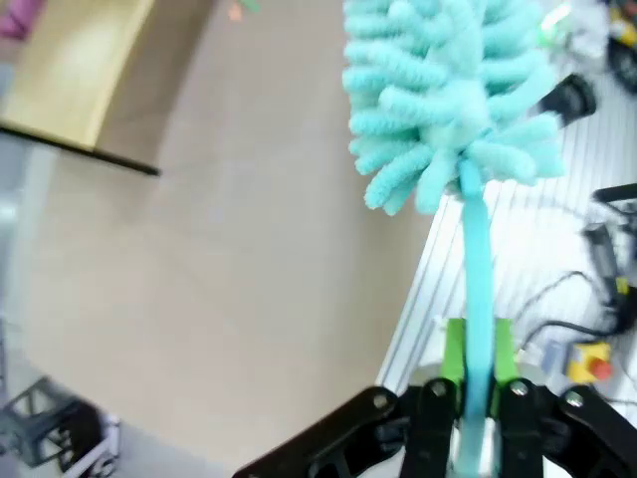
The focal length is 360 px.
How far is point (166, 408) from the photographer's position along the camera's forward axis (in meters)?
0.40

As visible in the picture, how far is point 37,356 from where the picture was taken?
0.34 meters

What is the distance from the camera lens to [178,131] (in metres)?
0.41

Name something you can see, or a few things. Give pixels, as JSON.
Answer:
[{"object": "shelf board", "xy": [75, 70]}]

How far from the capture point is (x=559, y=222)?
1.666 ft

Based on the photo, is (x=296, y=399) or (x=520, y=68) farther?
(x=296, y=399)

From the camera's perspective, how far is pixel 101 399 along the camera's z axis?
1.221ft

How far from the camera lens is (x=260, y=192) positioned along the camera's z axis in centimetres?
44.7

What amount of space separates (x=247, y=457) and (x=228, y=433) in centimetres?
4.6

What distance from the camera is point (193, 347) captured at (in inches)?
16.37

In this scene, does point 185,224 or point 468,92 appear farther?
point 185,224

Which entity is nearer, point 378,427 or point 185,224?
point 378,427

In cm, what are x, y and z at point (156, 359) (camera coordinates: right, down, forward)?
(-20.9, 12.7, 40.0)

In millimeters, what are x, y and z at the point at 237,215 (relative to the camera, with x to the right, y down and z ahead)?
(-110, -53, 437)

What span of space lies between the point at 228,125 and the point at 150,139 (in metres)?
0.10

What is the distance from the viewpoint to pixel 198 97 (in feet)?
1.38

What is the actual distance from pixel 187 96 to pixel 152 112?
50mm

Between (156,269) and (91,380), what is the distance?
17.2cm
